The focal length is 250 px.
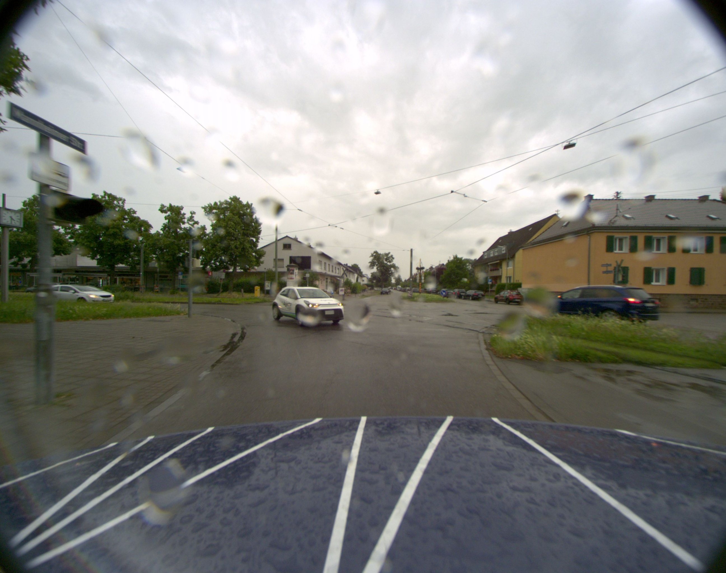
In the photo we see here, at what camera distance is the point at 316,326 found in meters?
10.0

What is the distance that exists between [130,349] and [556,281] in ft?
107

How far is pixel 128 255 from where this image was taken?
33.4 meters

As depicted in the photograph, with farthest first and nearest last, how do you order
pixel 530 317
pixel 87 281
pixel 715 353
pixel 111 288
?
pixel 87 281, pixel 111 288, pixel 530 317, pixel 715 353

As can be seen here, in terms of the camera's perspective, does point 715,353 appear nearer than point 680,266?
Yes

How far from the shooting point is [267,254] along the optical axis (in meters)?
41.8

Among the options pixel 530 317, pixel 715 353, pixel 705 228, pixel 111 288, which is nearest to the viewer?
pixel 715 353

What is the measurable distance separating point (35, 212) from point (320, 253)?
1560 inches

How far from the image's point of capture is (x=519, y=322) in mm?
9799

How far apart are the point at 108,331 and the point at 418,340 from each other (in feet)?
34.4

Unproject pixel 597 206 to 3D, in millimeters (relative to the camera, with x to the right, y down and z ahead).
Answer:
(23150, -8189, 25293)

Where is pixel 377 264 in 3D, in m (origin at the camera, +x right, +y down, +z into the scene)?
(4.18, -7.68, 78.15)

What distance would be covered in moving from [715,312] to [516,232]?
34.7 metres

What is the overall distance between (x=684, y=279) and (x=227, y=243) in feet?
147

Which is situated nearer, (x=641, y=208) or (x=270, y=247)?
(x=641, y=208)

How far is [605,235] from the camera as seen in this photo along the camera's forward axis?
21779mm

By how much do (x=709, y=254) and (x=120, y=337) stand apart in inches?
1558

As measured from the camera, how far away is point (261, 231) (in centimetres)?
3353

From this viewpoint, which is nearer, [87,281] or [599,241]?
[599,241]

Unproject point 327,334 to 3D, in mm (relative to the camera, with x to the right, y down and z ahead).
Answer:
(-1373, 1655, 9371)

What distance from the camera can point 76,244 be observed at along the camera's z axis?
32.4 m

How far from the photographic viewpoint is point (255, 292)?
30.8 meters

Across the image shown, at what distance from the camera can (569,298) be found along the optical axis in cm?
1242
